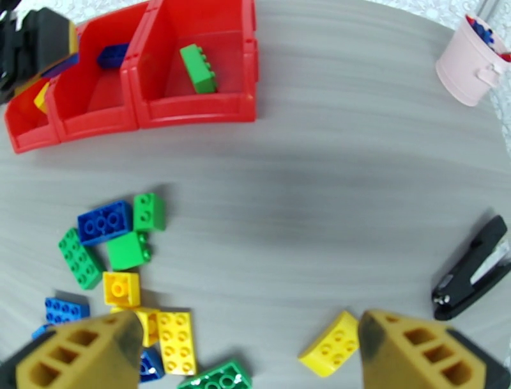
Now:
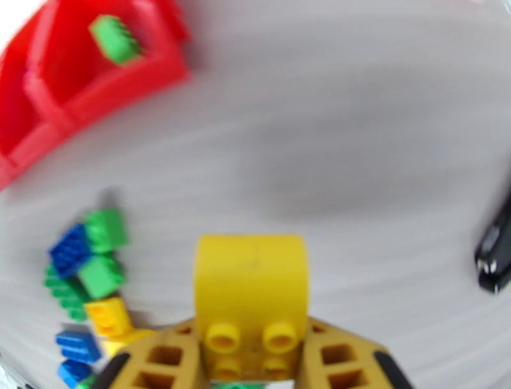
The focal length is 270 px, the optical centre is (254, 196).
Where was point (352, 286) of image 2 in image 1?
[336, 298]
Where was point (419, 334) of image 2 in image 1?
hidden
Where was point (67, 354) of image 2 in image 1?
[53, 318]
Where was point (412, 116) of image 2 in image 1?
[399, 187]
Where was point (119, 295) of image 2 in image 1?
[137, 271]
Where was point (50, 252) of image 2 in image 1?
[79, 218]
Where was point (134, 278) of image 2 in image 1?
[157, 260]
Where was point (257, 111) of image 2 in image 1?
[294, 160]
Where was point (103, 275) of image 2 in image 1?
[135, 249]
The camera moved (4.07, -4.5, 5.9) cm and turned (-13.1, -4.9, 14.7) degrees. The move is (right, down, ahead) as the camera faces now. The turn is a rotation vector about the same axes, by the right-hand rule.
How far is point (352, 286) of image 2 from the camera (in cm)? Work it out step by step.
In image 1: (336, 298)
Lens distortion: too large to triangulate
Estimated depth ≈ 16.8 cm
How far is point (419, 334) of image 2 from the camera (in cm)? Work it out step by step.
In image 1: hidden, so can't triangulate
Estimated depth ≈ 15.5 cm
